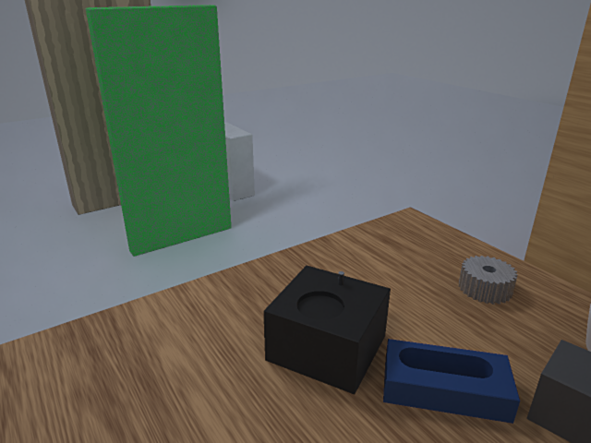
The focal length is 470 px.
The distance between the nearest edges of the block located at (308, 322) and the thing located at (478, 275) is 0.093 m.
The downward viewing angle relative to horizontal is 27 degrees.
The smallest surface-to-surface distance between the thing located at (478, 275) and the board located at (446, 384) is 0.083 m.
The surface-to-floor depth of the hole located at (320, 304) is 0.004 m.
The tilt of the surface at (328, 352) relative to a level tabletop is 90 degrees.
